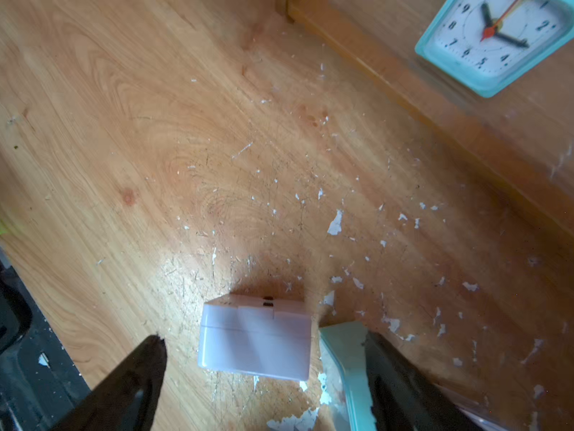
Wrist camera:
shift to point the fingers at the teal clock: Right by 0.13 m, up by 0.11 m.
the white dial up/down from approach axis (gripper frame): Up by 0.11 m.
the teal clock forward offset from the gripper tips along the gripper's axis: 0.10 m.
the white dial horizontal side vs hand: Right.
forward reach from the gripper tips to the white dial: 0.08 m.
